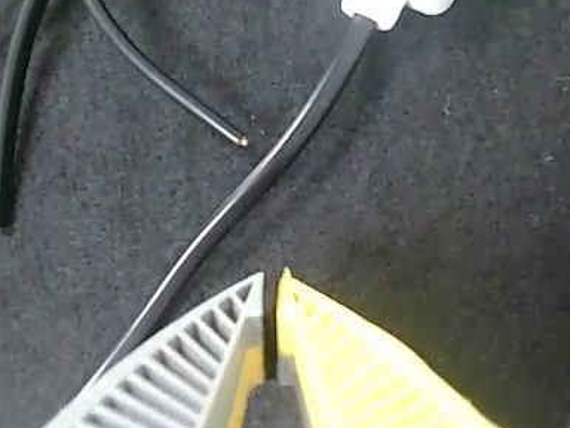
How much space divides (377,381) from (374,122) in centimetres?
6.1

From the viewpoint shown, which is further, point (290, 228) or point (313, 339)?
point (290, 228)

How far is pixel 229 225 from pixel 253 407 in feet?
0.125

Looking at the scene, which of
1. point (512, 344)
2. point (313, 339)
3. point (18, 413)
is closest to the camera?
point (313, 339)

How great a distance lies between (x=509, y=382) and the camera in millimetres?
131

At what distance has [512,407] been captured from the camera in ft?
0.428

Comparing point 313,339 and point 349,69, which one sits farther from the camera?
point 349,69

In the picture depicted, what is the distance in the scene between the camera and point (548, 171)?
13.3 centimetres

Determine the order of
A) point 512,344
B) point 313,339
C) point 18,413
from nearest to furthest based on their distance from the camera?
point 313,339, point 512,344, point 18,413

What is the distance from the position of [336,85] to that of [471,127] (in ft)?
0.096

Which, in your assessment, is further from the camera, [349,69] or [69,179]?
[69,179]

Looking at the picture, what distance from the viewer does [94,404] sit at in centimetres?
9.4

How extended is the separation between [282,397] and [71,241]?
59 millimetres

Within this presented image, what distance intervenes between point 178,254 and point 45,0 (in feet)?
0.217

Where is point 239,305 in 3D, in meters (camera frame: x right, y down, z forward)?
(-0.008, 0.016, 0.116)

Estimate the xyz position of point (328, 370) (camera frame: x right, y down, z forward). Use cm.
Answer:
(0.7, 2.4, 10.4)

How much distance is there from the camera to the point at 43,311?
0.511 feet

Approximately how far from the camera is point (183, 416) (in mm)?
92

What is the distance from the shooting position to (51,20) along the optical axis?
0.162 metres

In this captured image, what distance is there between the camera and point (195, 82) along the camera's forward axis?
15.3 cm

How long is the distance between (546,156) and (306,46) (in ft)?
0.183

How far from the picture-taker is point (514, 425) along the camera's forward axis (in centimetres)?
13.0

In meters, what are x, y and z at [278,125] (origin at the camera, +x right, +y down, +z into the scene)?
(-0.001, -0.019, 0.147)
